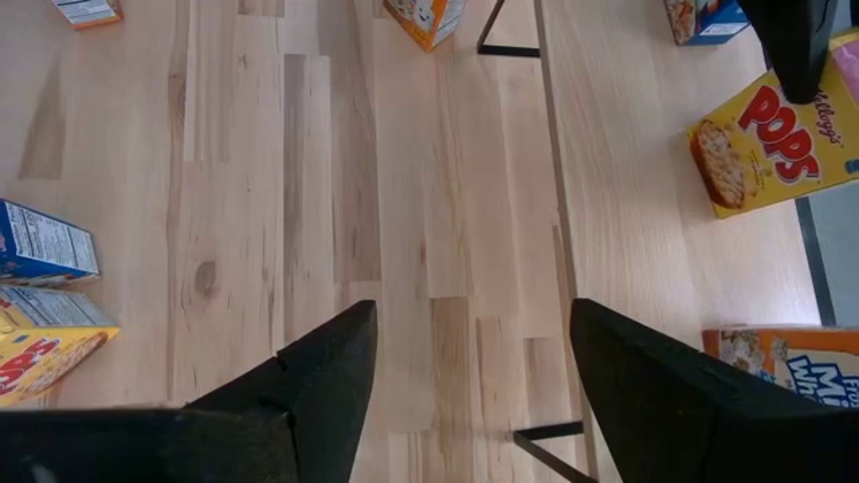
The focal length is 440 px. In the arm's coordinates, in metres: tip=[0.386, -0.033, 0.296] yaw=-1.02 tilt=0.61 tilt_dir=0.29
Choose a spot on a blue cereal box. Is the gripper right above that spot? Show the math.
Blue cereal box: pixel (46, 247)
Going straight down, the gripper lands at: (388, 336)
Gap right in the image ≈ -0.245 m
Gap up in the image ≈ 0.056 m
Image right, in the arm's axes = (cos(yaw), sin(yaw)) = (cos(-1.02), sin(-1.02)) = (0.523, -0.852)
Image up, in the arm's axes = (-sin(yaw), cos(yaw)) = (0.852, 0.523)
Move = gap right × image right + gap up × image up = -0.245 × (0.523, -0.852) + 0.056 × (0.852, 0.523) = (-0.080, 0.238) m
New position = tip + move = (0.386, -0.033) + (-0.080, 0.238) = (0.306, 0.205) m
Distance to move = √((-0.080)² + 0.238²) = 0.251 m
Lined up (within 0.02 m)? 0.251 ≥ 0.02, so no
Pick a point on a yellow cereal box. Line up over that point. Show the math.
Yellow cereal box: pixel (773, 146)
Going straight down, the gripper lands at: (388, 336)
Gap right in the image ≈ 0.207 m
Gap up in the image ≈ 0.108 m
Image right, in the arm's axes = (cos(yaw), sin(yaw)) = (cos(-1.02), sin(-1.02)) = (0.523, -0.852)
Image up, in the arm's axes = (-sin(yaw), cos(yaw)) = (0.852, 0.523)
Move = gap right × image right + gap up × image up = 0.207 × (0.523, -0.852) + 0.108 × (0.852, 0.523) = (0.200, -0.120) m
New position = tip + move = (0.386, -0.033) + (0.200, -0.120) = (0.586, -0.153) m
Distance to move = √(0.200² + (-0.120)²) = 0.233 m
Lined up before moving (within 0.02 m)? 0.233 ≥ 0.02, so no
